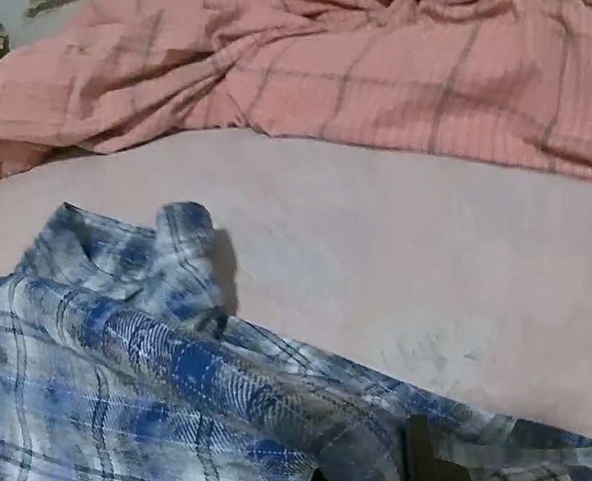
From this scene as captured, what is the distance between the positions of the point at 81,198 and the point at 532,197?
44.3 centimetres

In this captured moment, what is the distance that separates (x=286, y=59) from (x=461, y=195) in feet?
0.911

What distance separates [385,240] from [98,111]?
0.438 meters

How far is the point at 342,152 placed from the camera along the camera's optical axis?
0.420 metres

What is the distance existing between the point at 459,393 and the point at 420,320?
0.053m

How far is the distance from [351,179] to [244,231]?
0.348 ft

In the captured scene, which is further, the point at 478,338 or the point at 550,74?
the point at 550,74

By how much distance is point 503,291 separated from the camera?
24.2cm

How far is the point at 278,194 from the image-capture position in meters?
0.371

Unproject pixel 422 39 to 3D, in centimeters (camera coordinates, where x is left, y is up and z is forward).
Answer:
(-11.8, 21.3, 40.8)

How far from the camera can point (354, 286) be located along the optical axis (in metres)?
0.265

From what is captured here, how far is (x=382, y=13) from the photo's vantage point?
0.563 metres

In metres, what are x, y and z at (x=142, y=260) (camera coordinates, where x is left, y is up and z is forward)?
(0.114, -0.011, 0.312)

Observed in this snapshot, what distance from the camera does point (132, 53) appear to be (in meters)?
0.522

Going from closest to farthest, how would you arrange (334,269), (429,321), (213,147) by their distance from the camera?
1. (429,321)
2. (334,269)
3. (213,147)

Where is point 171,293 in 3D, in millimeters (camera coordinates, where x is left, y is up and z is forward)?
(70, -27, 237)

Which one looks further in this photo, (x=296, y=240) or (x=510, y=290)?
(x=296, y=240)

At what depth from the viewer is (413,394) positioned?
188 millimetres

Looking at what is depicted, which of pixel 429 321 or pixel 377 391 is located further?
pixel 429 321

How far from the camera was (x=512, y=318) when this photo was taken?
0.224 metres

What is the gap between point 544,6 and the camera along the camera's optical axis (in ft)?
1.195

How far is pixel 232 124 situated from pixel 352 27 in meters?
0.208

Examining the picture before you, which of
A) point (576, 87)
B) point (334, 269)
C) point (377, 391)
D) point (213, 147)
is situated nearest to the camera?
point (377, 391)
